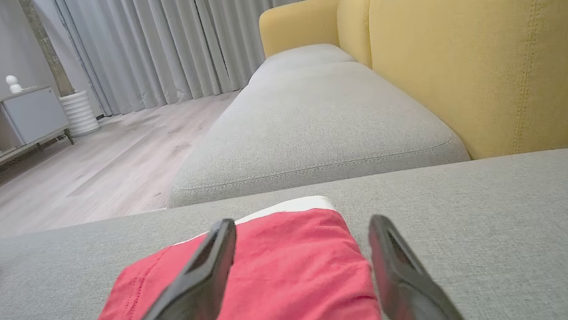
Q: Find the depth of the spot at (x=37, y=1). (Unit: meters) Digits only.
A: 3.29
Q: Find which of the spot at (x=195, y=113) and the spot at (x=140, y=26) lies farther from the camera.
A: spot at (x=140, y=26)
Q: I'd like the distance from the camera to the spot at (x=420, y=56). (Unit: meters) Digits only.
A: 0.82
